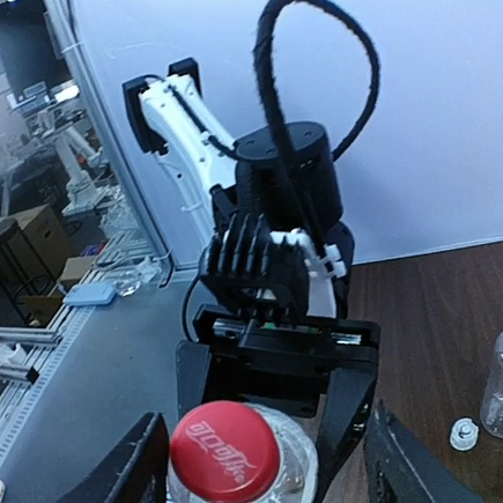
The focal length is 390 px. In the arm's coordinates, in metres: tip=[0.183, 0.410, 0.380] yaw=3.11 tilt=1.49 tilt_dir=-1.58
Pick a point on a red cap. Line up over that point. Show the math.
Red cap: pixel (226, 459)
Where the gripper would land: (267, 433)
Gap right in the picture ≈ -0.011 m
Gap up in the picture ≈ -0.007 m
Picture right, in the arm's axes = (cos(yaw), sin(yaw)) = (cos(3.11), sin(3.11)) = (-1.000, 0.032)
Picture up, in the arm's axes = (-sin(yaw), cos(yaw)) = (-0.032, -1.000)
Move = gap right × picture right + gap up × picture up = -0.011 × (-1.000, 0.032) + (-0.007) × (-0.032, -1.000) = (0.011, 0.007) m
Goal = tip + move = (0.183, 0.410) + (0.011, 0.007) = (0.194, 0.417) m
Length of the move = √(0.011² + 0.007²) = 0.013 m
Lined up to begin with (within 0.02 m)? 0.013 < 0.02, so yes
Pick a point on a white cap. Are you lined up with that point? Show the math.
White cap: pixel (465, 433)
Where the gripper would land: (267, 433)
Gap right in the picture ≈ 0.145 m
Gap up in the picture ≈ 0.148 m
Picture right, in the arm's axes = (cos(yaw), sin(yaw)) = (cos(3.11), sin(3.11)) = (-1.000, 0.032)
Picture up, in the arm's axes = (-sin(yaw), cos(yaw)) = (-0.032, -1.000)
Move = gap right × picture right + gap up × picture up = 0.145 × (-1.000, 0.032) + 0.148 × (-0.032, -1.000) = (-0.150, -0.143) m
Goal = tip + move = (0.183, 0.410) + (-0.150, -0.143) = (0.033, 0.267) m
Length of the move = √((-0.150)² + (-0.143)²) = 0.207 m
Lined up (within 0.02 m)? 0.207 ≥ 0.02, so no
